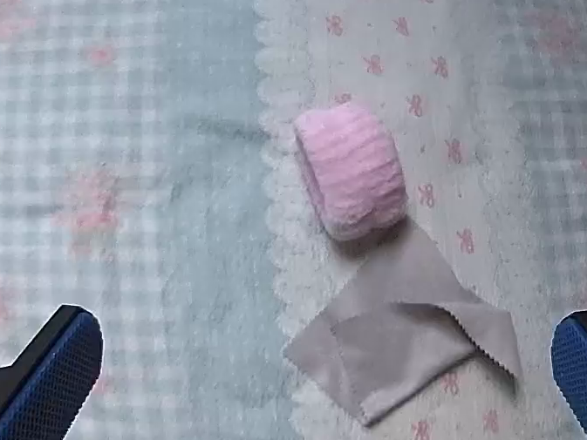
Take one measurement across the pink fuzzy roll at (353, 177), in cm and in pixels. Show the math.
Physical span ≈ 8.1 cm
Endpoints: (332, 106), (372, 238)
Apparent span = √((372 - 332)² + (238 - 106)²) = 138 px
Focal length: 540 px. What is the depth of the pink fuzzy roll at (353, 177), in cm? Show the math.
Distance from the camera = focal length × physical span / apparent span = 540 × 8.1 / 138 = 31.7 cm
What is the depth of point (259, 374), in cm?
30.5
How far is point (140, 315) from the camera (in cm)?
30.2
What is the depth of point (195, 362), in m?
0.300
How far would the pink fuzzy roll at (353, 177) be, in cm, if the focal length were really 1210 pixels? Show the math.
Distance from the camera = focal length × physical span / apparent span = 1210 × 8.1 / 138 = 71.0 cm
